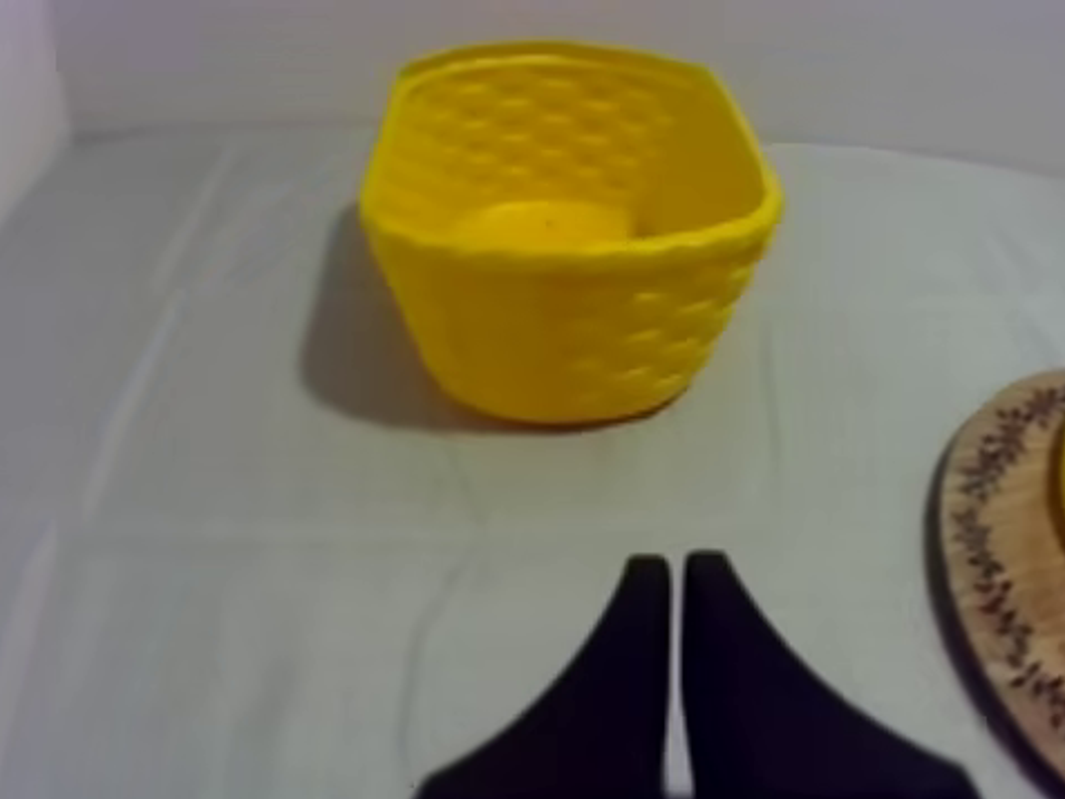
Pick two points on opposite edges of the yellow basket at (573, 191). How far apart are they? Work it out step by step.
True size ≈ 17.9 cm
Edges: (368, 232), (770, 232)
Size in pixels = 770 − 368 = 402 px
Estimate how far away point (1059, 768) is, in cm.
30.9
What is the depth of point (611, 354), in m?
0.395
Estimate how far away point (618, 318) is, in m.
0.377
